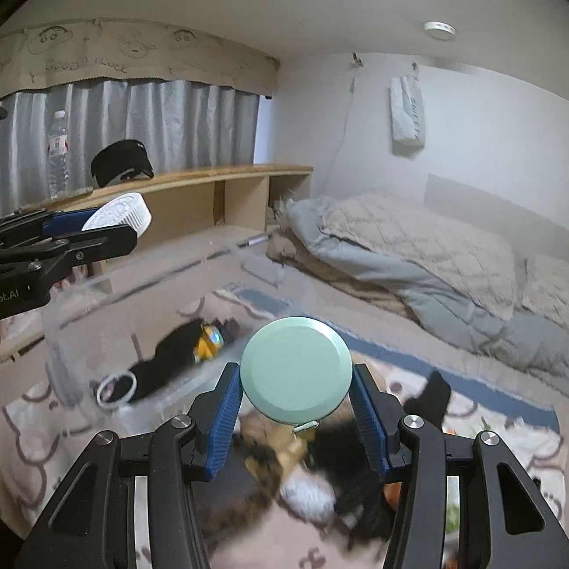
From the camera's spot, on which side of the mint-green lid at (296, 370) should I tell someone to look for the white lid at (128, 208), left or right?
left

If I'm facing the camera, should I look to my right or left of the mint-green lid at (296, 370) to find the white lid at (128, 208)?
right

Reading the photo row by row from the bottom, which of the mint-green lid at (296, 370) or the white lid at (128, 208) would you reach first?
the mint-green lid

